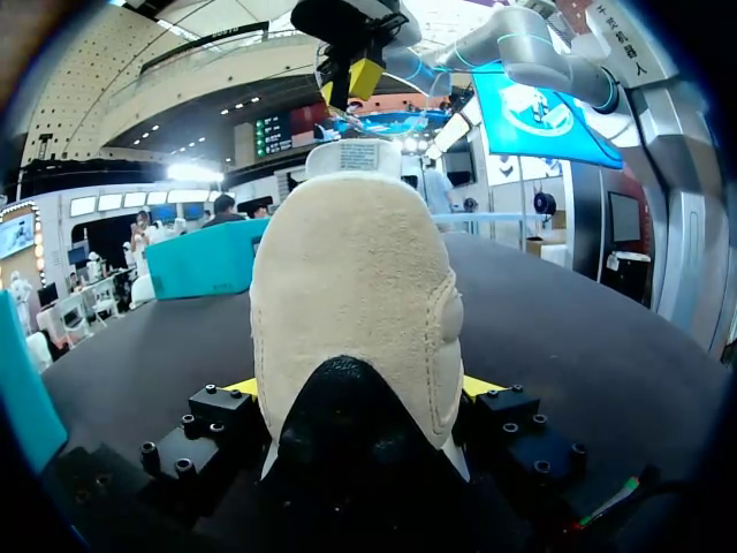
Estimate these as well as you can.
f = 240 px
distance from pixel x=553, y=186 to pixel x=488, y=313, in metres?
3.580

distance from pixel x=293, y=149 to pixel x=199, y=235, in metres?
6.217

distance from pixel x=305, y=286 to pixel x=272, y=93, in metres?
6.365

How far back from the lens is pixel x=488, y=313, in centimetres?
24.5

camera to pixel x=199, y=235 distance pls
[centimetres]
39.9

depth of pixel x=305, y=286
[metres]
0.061

